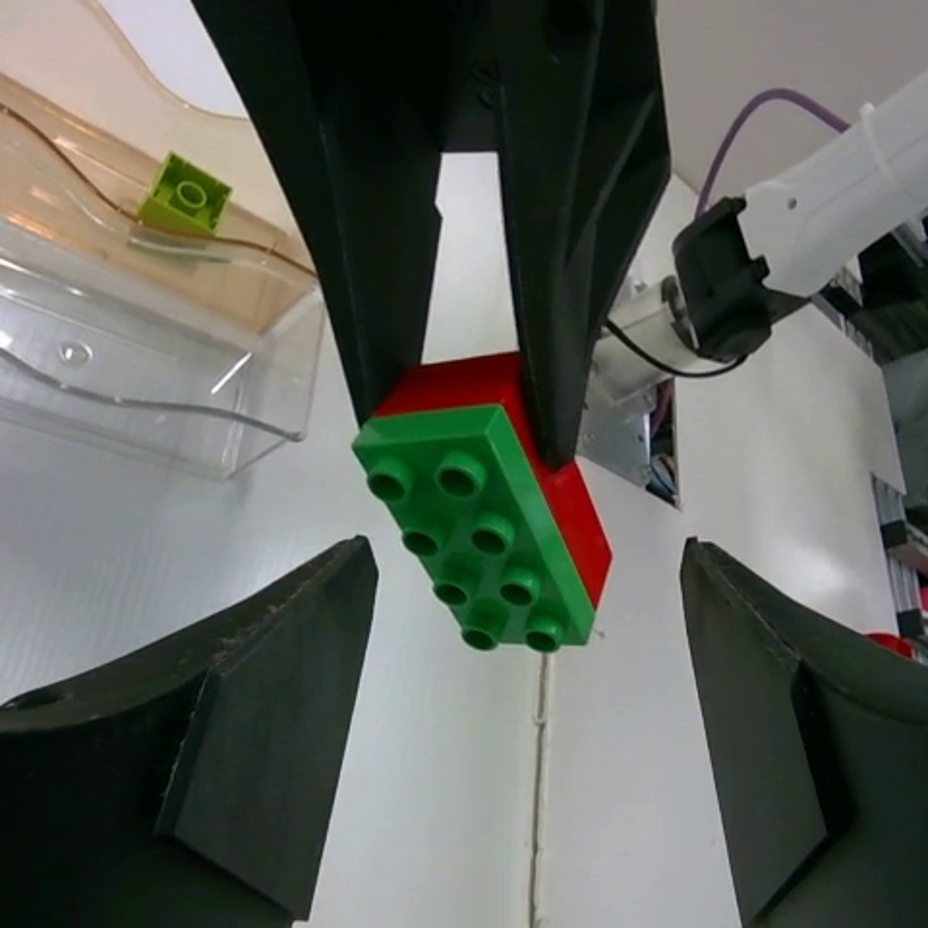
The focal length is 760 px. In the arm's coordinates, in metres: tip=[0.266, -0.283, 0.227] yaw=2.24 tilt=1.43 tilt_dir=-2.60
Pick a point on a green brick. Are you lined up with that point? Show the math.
Green brick: pixel (449, 472)
Going straight down, the gripper lands at: (499, 570)
Error right in the picture ≈ -0.019 m
Error up in the picture ≈ 0.013 m
Picture right, in the arm's axes = (cos(yaw), sin(yaw)) = (cos(2.24), sin(2.24)) = (-0.620, 0.784)
Picture up, in the arm's axes = (-sin(yaw), cos(yaw)) = (-0.784, -0.620)
Move = error right × picture right + error up × picture up = -0.019 × (-0.620, 0.784) + 0.013 × (-0.784, -0.620) = (0.002, -0.023) m
Goal = tip + move = (0.266, -0.283) + (0.002, -0.023) = (0.268, -0.306) m
Distance to move = √(0.002² + (-0.023)²) = 0.023 m
Lined up (within 0.02 m)? 0.023 ≥ 0.02, so no
